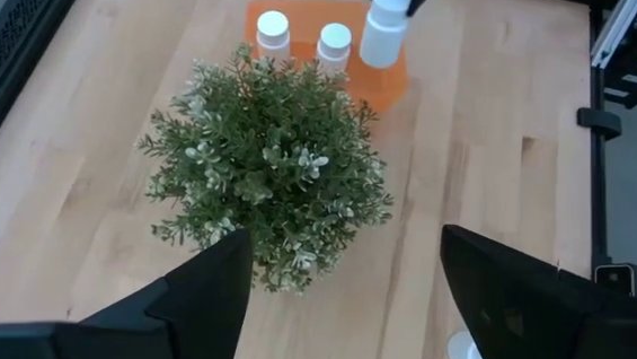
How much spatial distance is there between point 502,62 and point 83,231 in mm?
574

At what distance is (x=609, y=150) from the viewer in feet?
1.627

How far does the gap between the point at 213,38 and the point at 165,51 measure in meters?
0.065

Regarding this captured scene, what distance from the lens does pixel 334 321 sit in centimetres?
38.9

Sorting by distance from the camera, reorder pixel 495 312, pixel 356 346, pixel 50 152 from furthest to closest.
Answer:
pixel 50 152
pixel 356 346
pixel 495 312

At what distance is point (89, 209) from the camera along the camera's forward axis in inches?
15.84

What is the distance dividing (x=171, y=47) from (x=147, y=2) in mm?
84

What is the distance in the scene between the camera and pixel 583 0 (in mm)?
558

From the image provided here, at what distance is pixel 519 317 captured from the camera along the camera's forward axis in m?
0.073

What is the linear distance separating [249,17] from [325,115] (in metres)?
0.318

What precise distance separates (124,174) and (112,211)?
45 millimetres

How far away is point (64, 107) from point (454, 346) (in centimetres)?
52.8

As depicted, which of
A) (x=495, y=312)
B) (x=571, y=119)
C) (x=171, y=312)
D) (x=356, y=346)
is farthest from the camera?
(x=571, y=119)

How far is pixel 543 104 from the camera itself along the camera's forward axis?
19.55 inches

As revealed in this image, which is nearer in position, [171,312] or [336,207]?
[171,312]

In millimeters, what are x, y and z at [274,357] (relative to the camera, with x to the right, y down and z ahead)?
(-45, 182, 374)

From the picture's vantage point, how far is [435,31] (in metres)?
0.519

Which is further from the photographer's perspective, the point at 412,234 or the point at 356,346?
the point at 412,234

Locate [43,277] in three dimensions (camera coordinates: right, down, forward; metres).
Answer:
(-0.291, 0.103, 0.377)

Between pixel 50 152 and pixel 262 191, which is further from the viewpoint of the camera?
pixel 50 152

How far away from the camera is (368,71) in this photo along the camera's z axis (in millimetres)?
483

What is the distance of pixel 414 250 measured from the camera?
0.419 meters

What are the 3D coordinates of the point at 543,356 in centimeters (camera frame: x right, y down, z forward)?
(4.1, 3.2, 6.7)
